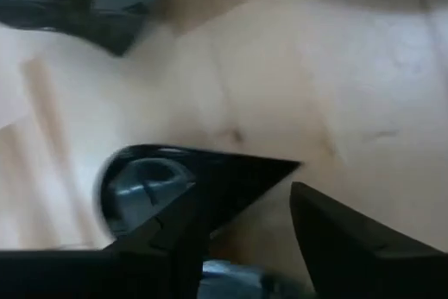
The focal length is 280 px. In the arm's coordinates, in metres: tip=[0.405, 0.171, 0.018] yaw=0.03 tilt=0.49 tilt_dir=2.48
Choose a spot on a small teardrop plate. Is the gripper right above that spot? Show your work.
Small teardrop plate: at (150, 180)
Spot straight below the gripper: (250, 191)
Error right in the image ≈ -0.036 m
Error up in the image ≈ 0.004 m
Image right, in the arm's axes = (cos(yaw), sin(yaw)) = (cos(0.03), sin(0.03)) = (1.000, 0.030)
Image up, in the arm's axes = (-sin(yaw), cos(yaw)) = (-0.030, 1.000)
Move = error right × image right + error up × image up = -0.036 × (1.000, 0.030) + 0.004 × (-0.030, 1.000) = (-0.036, 0.003) m
Target = tip + move = (0.405, 0.171) + (-0.036, 0.003) = (0.369, 0.174) m
Length of the move = √((-0.036)² + 0.003²) = 0.036 m
Lined up (within 0.02 m)? 0.036 ≥ 0.02, so no
